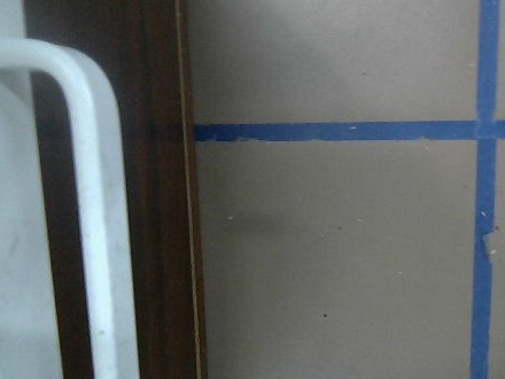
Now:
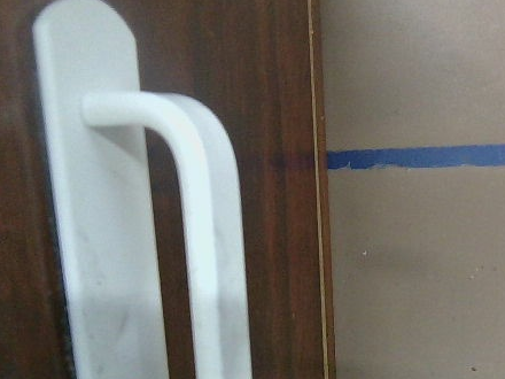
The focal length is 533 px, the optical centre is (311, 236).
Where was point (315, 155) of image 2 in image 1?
[183, 126]
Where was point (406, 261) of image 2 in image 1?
[267, 224]
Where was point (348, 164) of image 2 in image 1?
[214, 137]
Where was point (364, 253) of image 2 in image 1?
[229, 218]
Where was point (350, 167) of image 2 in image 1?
[216, 139]
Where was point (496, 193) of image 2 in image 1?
[340, 163]
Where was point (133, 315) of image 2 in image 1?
[23, 238]
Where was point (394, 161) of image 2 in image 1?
[255, 135]
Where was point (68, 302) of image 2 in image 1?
out of view
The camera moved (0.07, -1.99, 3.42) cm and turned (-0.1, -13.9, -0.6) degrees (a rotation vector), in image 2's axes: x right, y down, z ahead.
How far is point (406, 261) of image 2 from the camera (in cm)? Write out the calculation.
Match in image 1: (267, 224)
Lens distortion: small
Corrected for the turn = (267, 224) rotated by (0.1, 13.9, 0.6) degrees = (397, 223)
Shift in y = 223 - 261 = -38 px
Pixels from centre = 223 - 236 = -13 px
Depth = (focal length * move down - pixels from centre * move ahead) / shift = (533 * (-1.99) - (-13) * 3.42) / (-38) = (-1060.67 - (-44.46)) / (-38) = -1016.21 / (-38) = 26.7 cm
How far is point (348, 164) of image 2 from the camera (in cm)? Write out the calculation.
Match in image 1: (214, 137)
Lens distortion: small
Corrected for the turn = (214, 137) rotated by (0.1, 13.9, 0.6) degrees = (345, 137)
Shift in y = 137 - 164 = -27 px
Pixels from centre = 137 - 236 = -99 px
Depth = (focal length * move down - pixels from centre * move ahead) / shift = (533 * (-1.99) - (-99) * 3.42) / (-27) = (-1060.67 - (-338.58)) / (-27) = -722.09 / (-27) = 26.7 cm
